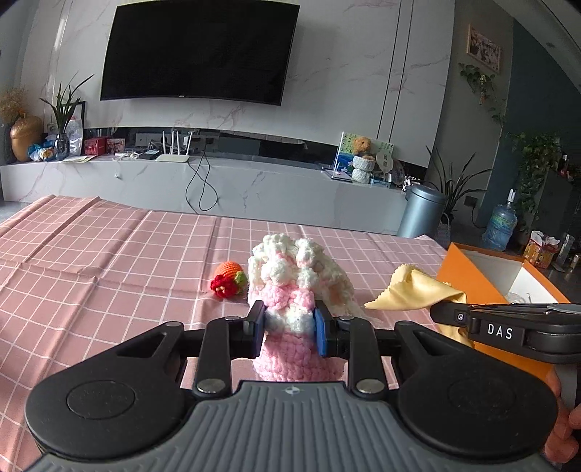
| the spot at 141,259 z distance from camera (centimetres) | 38.8 |
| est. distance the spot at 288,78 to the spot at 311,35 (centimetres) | 33.9 |
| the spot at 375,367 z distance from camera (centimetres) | 6.5 |
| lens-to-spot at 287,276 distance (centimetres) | 13.9 |
